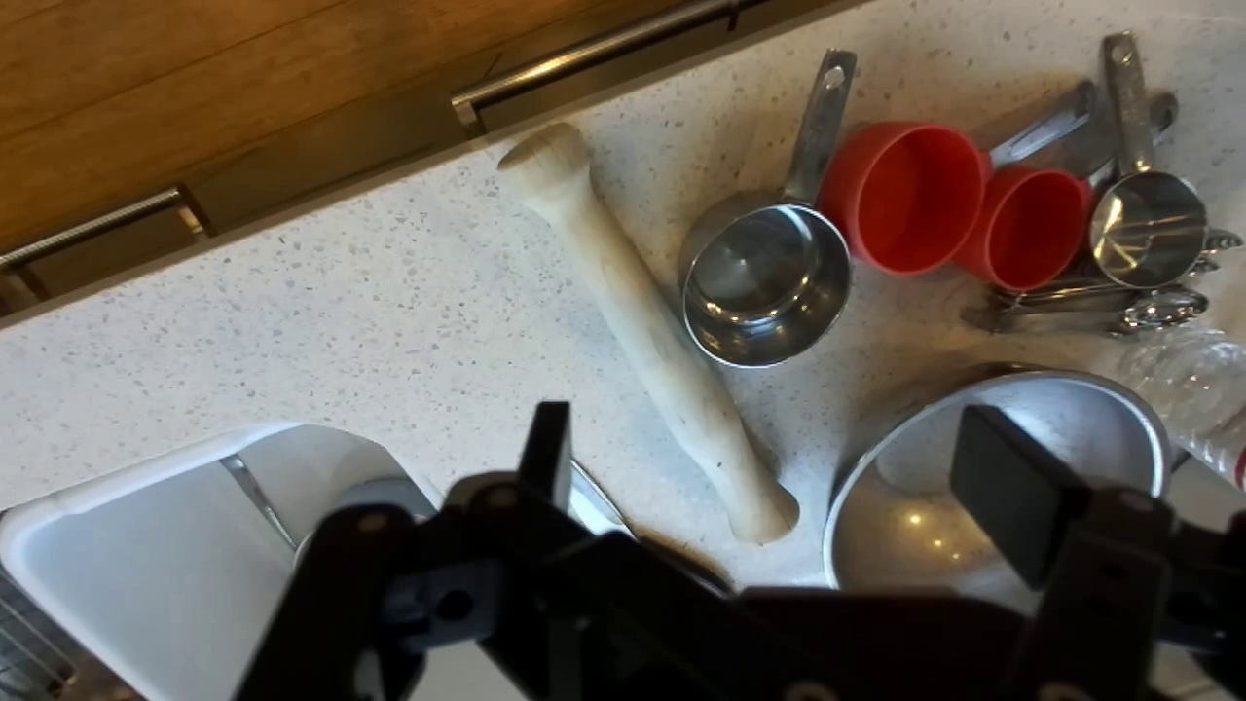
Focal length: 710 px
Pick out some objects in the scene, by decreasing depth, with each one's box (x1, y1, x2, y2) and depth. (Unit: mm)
- metal utensil: [219, 455, 297, 550]; 689 mm
- white plastic tub: [0, 424, 521, 701]; 615 mm
- metal bowl: [824, 365, 1168, 610]; 450 mm
- metal utensil: [964, 285, 1210, 336]; 414 mm
- clear plastic bottle: [1118, 328, 1246, 489]; 411 mm
- metal utensil: [993, 279, 1137, 309]; 400 mm
- metal utensil: [679, 51, 857, 367]; 398 mm
- red measuring cup: [955, 166, 1092, 291]; 380 mm
- red measuring cup: [818, 123, 989, 276]; 379 mm
- metal utensil: [1089, 32, 1207, 288]; 369 mm
- metal utensil: [988, 80, 1097, 169]; 360 mm

